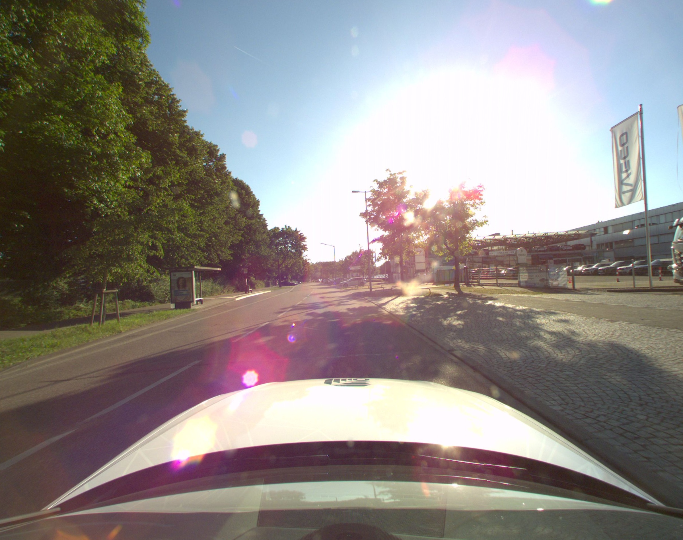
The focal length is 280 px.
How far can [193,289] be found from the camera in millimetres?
16230

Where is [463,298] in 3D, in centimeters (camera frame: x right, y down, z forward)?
(652, 153, 1472)

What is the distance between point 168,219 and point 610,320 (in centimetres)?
1439

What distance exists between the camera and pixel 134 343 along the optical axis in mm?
7872

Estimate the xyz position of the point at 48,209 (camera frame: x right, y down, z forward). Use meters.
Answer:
(-14.29, -2.88, 13.58)

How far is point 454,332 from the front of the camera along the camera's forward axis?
6831 millimetres

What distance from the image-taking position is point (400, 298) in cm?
1811

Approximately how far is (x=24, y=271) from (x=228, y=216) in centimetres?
1601

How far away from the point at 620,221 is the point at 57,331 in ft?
287

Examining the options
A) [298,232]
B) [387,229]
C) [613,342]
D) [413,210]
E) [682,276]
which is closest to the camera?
[613,342]

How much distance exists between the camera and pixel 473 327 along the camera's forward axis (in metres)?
7.23

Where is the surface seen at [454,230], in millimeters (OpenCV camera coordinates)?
(10395, -3539, 25407)

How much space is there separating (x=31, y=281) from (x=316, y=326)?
14580mm

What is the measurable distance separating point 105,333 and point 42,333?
1.92 m

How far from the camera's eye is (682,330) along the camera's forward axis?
17.8 feet

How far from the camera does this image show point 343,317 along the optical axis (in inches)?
400

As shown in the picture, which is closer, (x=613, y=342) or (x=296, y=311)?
(x=613, y=342)

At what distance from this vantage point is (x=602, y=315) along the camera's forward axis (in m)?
7.43

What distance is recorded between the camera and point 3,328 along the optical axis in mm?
10318

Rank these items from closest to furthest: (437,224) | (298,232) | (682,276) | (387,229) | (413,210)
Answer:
(682,276) < (413,210) < (387,229) < (437,224) < (298,232)

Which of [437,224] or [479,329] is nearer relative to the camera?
[479,329]

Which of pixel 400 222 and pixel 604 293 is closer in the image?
pixel 604 293

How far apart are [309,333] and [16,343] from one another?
825 cm
